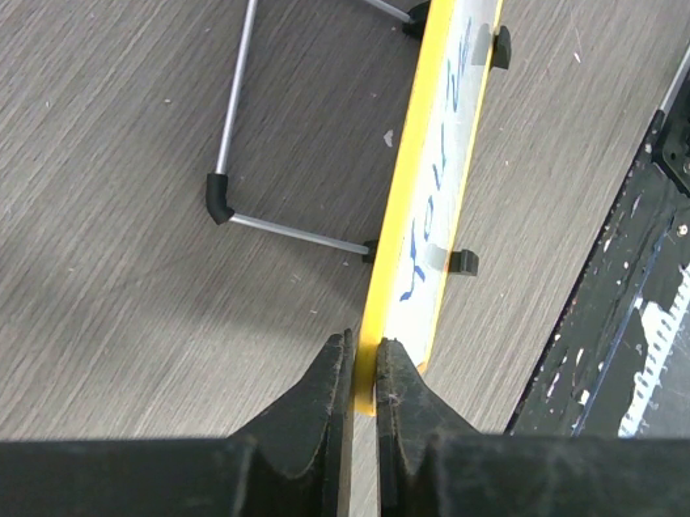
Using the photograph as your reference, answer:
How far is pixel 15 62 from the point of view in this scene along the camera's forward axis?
10.41 inches

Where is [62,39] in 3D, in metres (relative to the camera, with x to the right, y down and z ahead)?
(-0.132, -0.102, 0.273)

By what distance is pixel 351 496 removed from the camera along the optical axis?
0.092m

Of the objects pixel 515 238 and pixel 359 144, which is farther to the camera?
pixel 515 238

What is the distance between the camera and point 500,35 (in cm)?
35.1

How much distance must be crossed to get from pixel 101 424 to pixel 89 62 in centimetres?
17.6

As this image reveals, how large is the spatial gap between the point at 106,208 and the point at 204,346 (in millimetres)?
85

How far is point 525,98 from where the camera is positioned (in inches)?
15.93

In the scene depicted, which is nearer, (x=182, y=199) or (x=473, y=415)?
(x=182, y=199)

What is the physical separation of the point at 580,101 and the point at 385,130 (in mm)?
179

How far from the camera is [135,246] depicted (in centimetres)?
28.7

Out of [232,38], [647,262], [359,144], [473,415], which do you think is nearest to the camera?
[232,38]

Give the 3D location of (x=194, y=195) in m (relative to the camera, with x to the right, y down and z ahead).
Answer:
(-0.078, -0.033, 0.300)

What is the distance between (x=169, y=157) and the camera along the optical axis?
0.295 meters

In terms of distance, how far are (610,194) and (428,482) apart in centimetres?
46.7

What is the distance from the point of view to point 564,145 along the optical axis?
0.422 meters

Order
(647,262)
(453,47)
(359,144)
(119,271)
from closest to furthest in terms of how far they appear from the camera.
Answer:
(453,47), (119,271), (359,144), (647,262)

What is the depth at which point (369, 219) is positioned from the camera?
0.347 meters

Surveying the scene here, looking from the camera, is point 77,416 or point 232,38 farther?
point 232,38

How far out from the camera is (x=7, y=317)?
0.262 metres

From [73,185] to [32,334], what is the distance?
73 millimetres

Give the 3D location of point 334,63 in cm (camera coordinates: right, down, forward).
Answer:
(-0.6, -11.4, 33.7)

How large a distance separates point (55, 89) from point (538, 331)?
13.34 inches
